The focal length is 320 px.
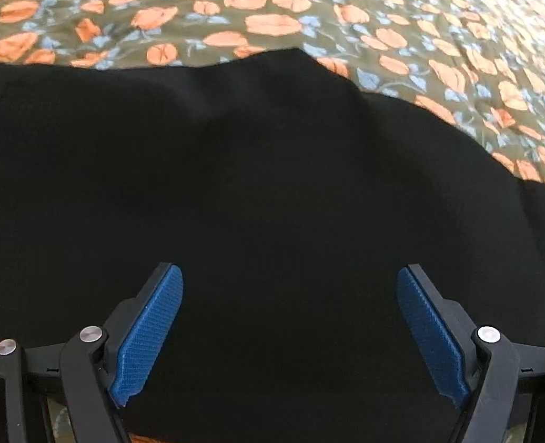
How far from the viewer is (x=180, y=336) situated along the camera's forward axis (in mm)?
138

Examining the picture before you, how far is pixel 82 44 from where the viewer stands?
0.229 metres

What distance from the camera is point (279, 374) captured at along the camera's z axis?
0.139m

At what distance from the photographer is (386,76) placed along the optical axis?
9.91 inches

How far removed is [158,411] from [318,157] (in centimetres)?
16.1

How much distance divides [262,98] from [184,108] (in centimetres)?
4.8

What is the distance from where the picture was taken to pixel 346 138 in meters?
0.197

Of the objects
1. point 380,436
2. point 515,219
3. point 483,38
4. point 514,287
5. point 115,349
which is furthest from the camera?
point 483,38

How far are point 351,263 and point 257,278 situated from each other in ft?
0.160

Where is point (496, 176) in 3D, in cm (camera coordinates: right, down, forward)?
(17.3, -3.0, 20.7)

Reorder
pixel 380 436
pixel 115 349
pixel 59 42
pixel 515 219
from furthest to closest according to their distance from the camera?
pixel 59 42 → pixel 515 219 → pixel 380 436 → pixel 115 349

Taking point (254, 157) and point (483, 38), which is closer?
point (254, 157)

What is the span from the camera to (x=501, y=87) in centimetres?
29.5

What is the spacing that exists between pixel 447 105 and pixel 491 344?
0.252m

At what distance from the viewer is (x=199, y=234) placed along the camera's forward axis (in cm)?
15.7

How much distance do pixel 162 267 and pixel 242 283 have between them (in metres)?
0.048

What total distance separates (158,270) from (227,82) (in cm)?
12.9

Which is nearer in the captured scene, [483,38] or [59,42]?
[59,42]

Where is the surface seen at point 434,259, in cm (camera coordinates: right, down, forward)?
(9.3, 2.4, 17.1)

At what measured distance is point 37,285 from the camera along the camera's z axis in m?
0.131

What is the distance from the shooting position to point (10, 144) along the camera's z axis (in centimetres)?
14.0

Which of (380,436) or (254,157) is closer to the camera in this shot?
(380,436)

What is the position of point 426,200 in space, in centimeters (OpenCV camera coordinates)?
(9.6, -1.1, 18.6)
